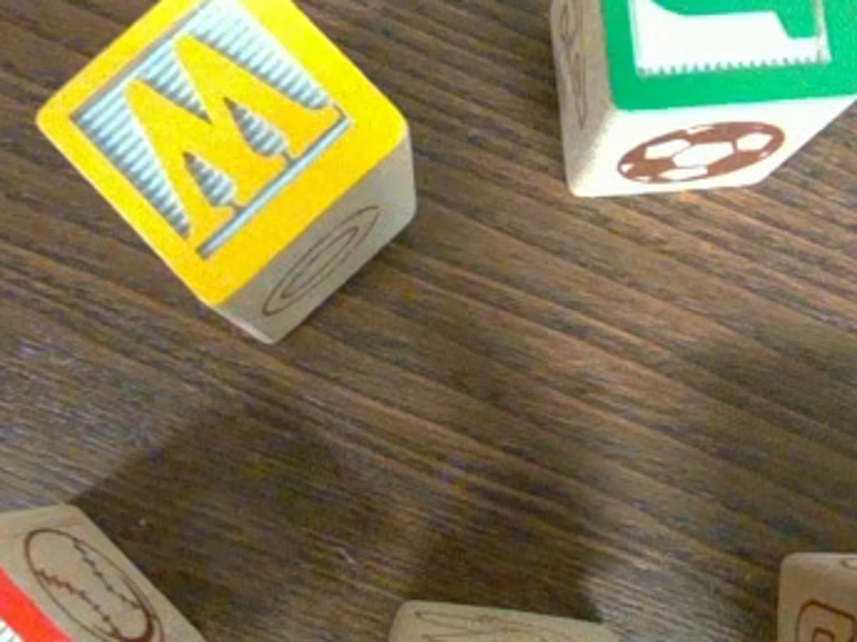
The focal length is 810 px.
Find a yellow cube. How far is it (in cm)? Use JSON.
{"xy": [222, 123], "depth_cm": 9.0}
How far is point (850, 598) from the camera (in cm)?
9.7
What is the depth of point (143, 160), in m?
0.089
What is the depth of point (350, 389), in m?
0.119
